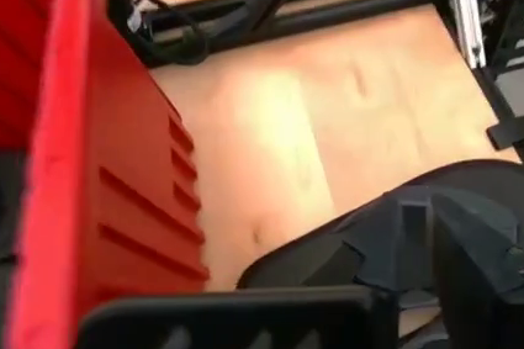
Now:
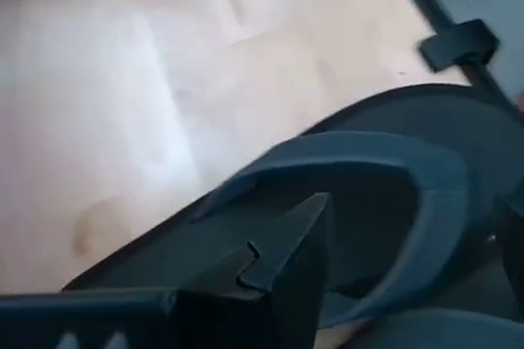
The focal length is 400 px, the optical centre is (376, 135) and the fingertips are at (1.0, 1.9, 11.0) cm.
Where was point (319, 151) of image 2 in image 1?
[417, 197]
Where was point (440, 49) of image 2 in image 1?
[502, 134]
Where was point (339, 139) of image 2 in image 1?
[430, 191]
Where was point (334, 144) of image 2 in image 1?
[427, 193]
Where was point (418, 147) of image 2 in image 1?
[484, 202]
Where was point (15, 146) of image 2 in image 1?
[217, 168]
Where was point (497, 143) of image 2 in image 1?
out of view
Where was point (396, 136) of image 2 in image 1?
[471, 195]
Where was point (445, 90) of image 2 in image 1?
[503, 165]
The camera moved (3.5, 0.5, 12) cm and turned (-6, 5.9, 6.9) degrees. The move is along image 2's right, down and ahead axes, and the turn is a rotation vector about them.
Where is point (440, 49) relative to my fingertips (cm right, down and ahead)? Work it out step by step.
Match in image 1: (502, 134)
Lens distortion: small
Without the rotation = (502, 134) rotated by (6, -5.9, -6.9) degrees = (455, 80)
Disparity in y = 80 - 49 = 31 px
Pixels from centre = 80 - 135 = -55 px
Depth = (focal length * move down - pixels from centre * move ahead) / disparity = (400 * 0.5 - (-55) * 12) / 31 = (200 - (-660)) / 31 = 860 / 31 = 27.7 cm
Right of the camera = (x - centre x) * depth / focal length = (440 - 376) * 27.7 / 400 = 4.4 cm
Down from the camera = (y - centre y) * depth / focal length = (49 - 135) * 27.7 / 400 = -6.0 cm
From the fingertips = (right, down, depth) - fingertips = (4.4, -6.0, 27.7) - (1.0, 1.9, 11.0) = (3.4, -7.9, 16.7) cm
Would closing now pinch that exact spot? no
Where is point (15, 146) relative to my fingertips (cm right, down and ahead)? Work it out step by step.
Match in image 1: (217, 168)
Lens distortion: small
Without the rotation = (217, 168) rotated by (6, -5.9, -6.9) degrees = (171, 149)
Disparity in x = 171 - 15 = 156 px
Pixels from centre = 171 - 376 = -205 px
Depth = (focal length * move right - pixels from centre * move ahead) / disparity = (400 * 3.5 - (-205) * 12) / 156 = (1400 - (-2460)) / 156 = 3860 / 156 = 24.7 cm
Right of the camera: about -22.6 cm
Down from the camera: about 0.7 cm
From the fingertips = (right, down, depth) - fingertips = (-22.6, 0.7, 24.7) - (1.0, 1.9, 11.0) = (-23.6, -1.2, 13.7) cm
Would closing now pinch that exact spot? no
